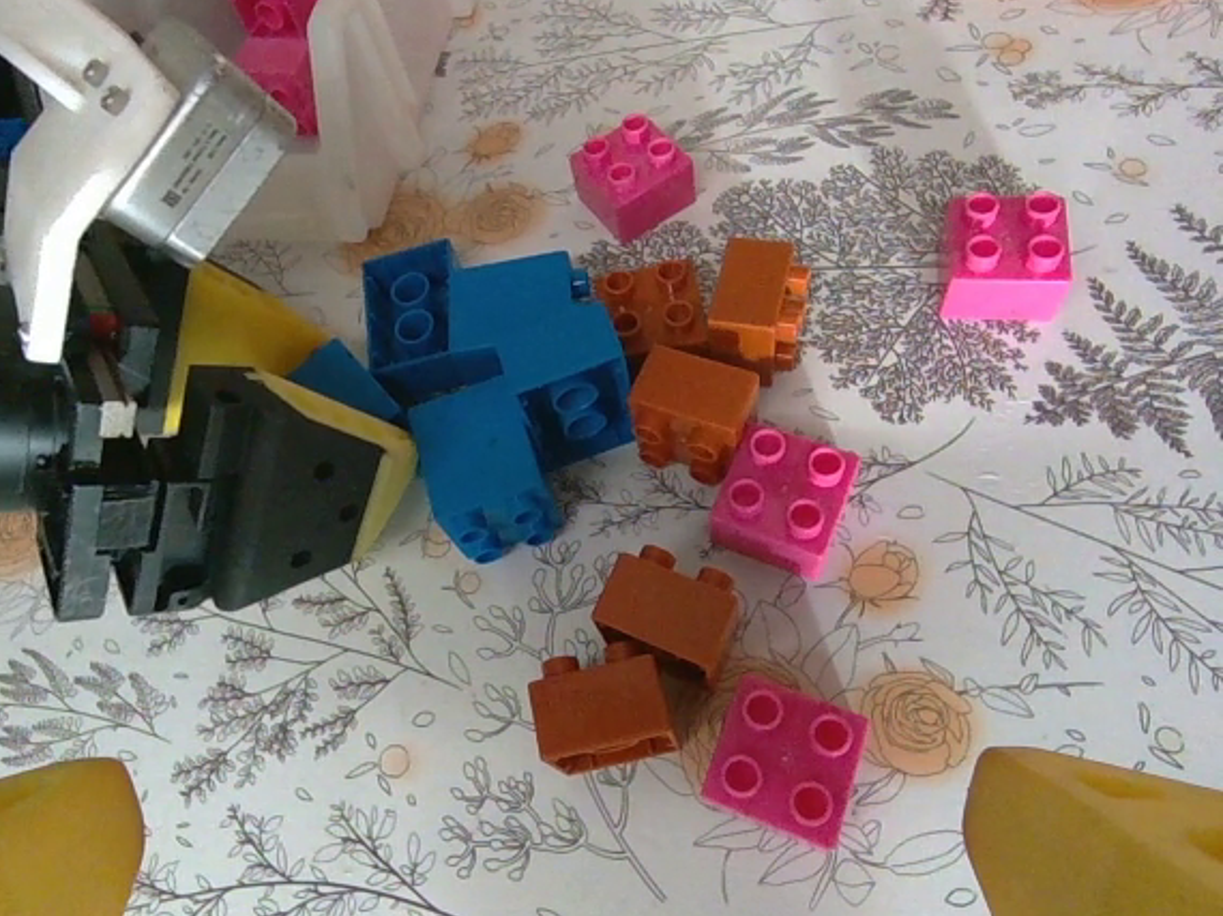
the pink brick near x=786, y=758 measured width: 3cm
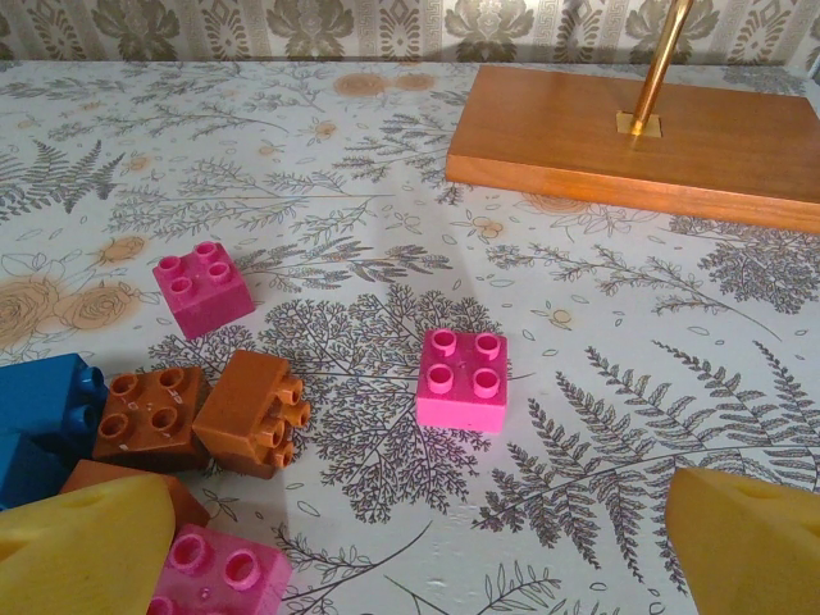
the magenta-pink lego near x=203, y=287 measured width: 3cm
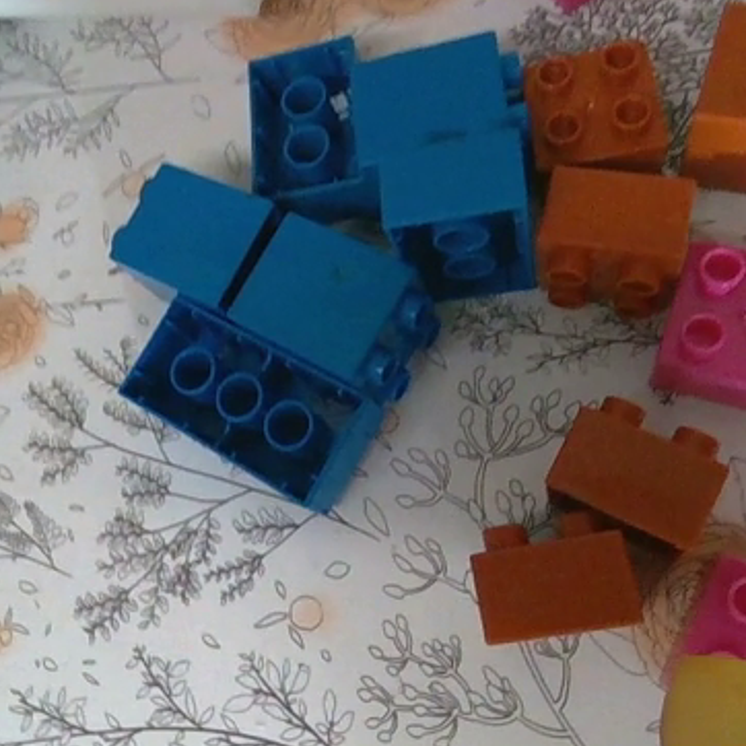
the small orange-brown brick near x=565, y=584 measured width: 2cm
